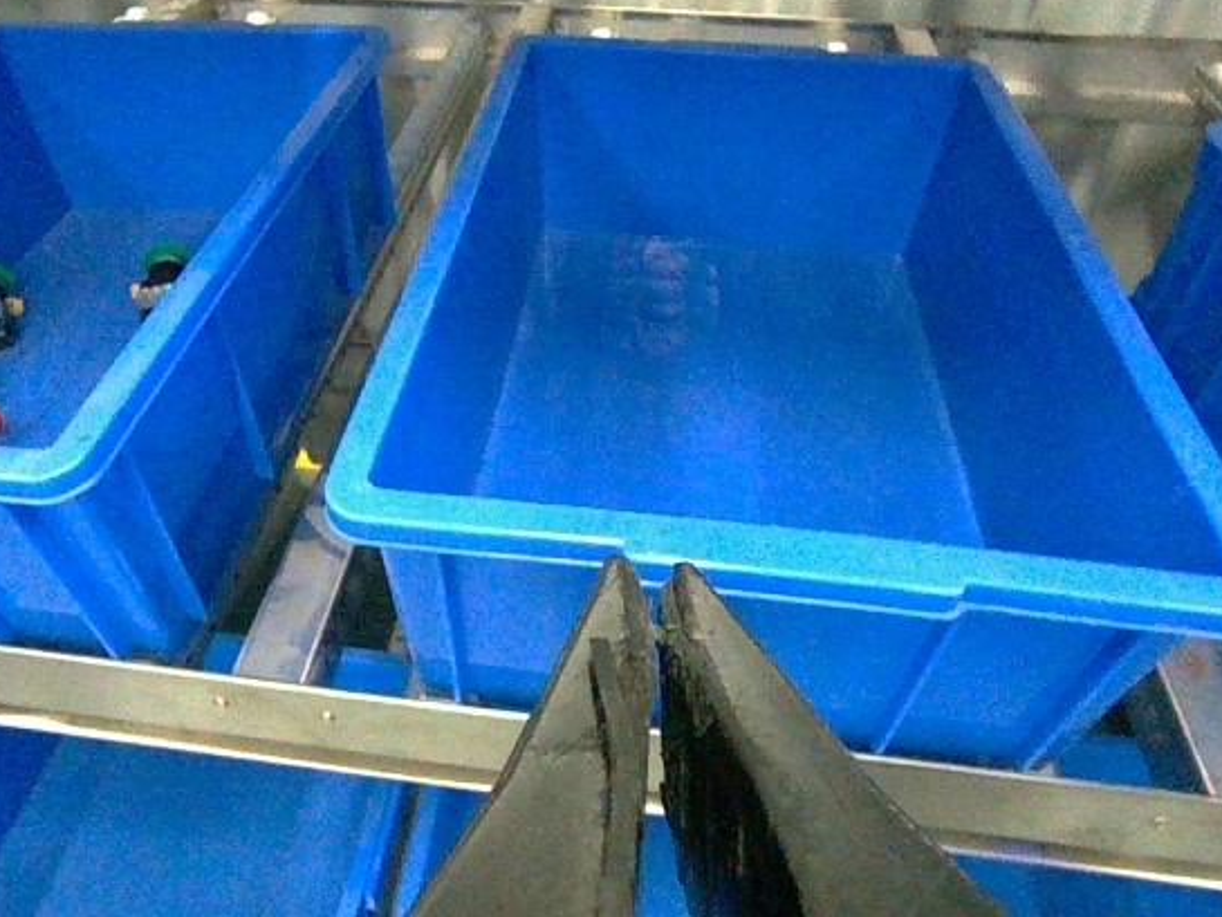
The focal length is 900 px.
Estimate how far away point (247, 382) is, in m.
0.497
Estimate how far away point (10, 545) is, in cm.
39.5
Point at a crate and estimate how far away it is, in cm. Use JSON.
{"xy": [779, 321], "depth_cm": 70.3}
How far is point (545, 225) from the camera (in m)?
0.801
